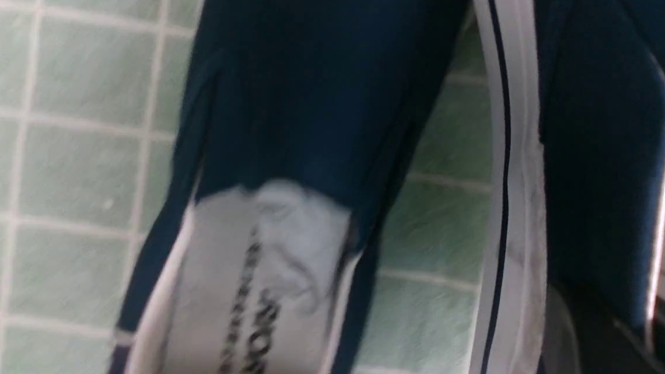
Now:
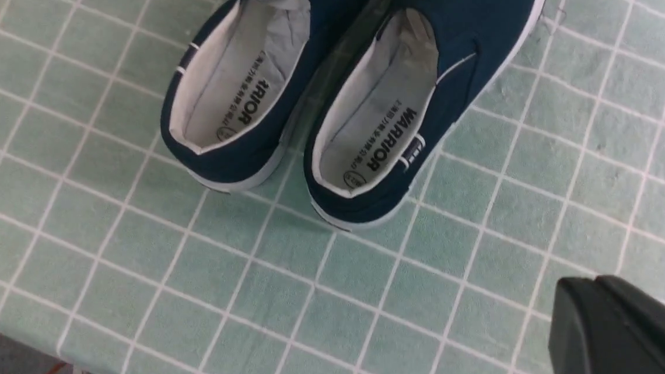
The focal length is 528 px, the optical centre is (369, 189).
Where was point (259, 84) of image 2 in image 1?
[265, 295]
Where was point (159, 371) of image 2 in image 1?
out of view
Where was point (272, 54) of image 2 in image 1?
[275, 243]
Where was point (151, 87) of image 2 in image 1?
[75, 318]
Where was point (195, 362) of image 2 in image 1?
out of view
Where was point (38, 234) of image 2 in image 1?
out of view
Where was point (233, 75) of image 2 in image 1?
[213, 293]
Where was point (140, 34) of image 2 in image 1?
[25, 228]
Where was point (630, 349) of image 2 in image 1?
on the gripper
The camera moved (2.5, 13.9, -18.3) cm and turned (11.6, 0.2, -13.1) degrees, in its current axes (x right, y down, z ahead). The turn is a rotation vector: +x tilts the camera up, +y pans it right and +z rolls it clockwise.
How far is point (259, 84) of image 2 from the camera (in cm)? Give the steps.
Same point in image 1: (265, 295)
Lens distortion: small
Corrected for the turn = (265, 295) rotated by (-11.6, -0.2, 13.1) degrees = (222, 383)
Parallax in y = 383 - 84 = 299 px
Pixels from centre = 383 - 189 = 194 px
Depth = (focal length * move down - pixels from centre * move ahead) / parallax = (528 * 13.9 - 194 * (-18.3)) / 299 = (7339.2 - (-3550.2)) / 299 = 10889.4 / 299 = 36.4 cm
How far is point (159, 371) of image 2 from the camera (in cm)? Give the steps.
Same point in image 1: out of view, so can't triangulate
Estimated depth ≈ 35.9 cm
